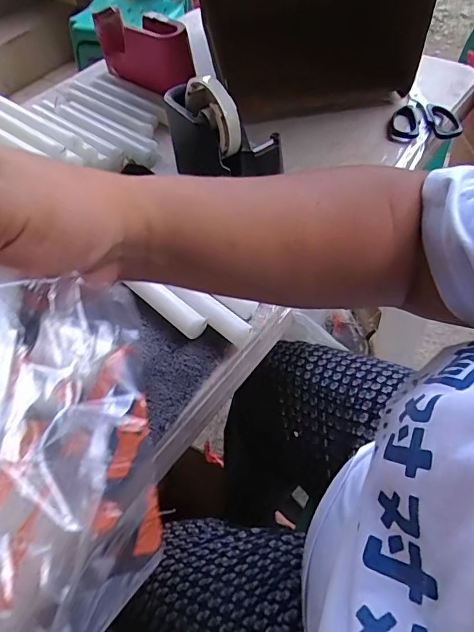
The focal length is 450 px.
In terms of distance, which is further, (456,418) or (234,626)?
(234,626)

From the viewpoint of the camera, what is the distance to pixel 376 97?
62.5 cm

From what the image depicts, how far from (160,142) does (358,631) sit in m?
0.59

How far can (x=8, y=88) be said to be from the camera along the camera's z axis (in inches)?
87.39

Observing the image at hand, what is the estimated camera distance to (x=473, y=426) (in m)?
0.19

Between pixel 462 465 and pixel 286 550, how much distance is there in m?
0.33

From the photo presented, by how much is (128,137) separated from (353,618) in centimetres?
57.2

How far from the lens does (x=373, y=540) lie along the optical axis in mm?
229

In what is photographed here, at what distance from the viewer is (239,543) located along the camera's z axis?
0.49m

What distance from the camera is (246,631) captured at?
411 millimetres

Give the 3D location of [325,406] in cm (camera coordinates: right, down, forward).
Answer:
(10.4, 10.6, 53.3)

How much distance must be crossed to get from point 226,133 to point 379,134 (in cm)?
24.1

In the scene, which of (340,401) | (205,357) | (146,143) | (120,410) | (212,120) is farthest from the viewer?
(146,143)

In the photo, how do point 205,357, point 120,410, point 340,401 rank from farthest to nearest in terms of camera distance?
point 340,401
point 205,357
point 120,410

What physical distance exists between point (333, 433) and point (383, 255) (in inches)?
11.99

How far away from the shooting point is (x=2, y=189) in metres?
0.15

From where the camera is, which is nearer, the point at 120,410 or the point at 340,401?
the point at 120,410

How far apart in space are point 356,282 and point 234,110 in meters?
0.27

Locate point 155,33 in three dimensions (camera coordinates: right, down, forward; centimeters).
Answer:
(-11.6, -40.1, 61.7)

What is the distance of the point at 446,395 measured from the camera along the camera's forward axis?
0.712ft

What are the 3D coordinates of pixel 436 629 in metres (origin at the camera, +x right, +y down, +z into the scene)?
(0.082, 0.128, 0.190)

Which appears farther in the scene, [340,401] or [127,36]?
[127,36]

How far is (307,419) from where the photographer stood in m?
0.54
